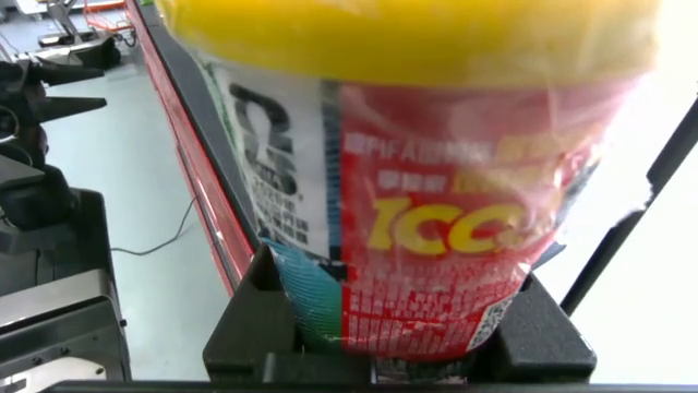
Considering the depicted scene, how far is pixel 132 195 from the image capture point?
5.805 ft

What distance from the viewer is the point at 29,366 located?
0.405 metres

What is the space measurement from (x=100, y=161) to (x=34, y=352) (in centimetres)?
192.4

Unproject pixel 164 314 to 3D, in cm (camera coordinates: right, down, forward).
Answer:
(-68.6, 44.3, 130.8)

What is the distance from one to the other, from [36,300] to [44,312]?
2.3 cm

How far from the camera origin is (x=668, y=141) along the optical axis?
17.04 inches

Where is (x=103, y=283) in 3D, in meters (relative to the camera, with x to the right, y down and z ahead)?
(-0.331, 0.118, 0.473)

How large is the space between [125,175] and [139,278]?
740mm

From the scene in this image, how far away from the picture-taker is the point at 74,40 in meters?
2.881

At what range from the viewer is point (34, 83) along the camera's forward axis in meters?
0.460

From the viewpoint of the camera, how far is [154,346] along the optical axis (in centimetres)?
122.8

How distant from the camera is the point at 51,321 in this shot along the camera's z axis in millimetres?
435

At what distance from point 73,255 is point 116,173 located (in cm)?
167.4

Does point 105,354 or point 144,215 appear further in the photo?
point 144,215

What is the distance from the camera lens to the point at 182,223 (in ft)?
5.310

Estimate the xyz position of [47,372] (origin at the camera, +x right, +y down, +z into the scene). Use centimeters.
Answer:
(-34.2, 20.1, 39.9)

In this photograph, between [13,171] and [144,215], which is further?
[144,215]

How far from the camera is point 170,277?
142.0cm

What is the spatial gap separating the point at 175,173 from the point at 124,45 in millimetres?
2134

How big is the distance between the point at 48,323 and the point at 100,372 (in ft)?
0.332
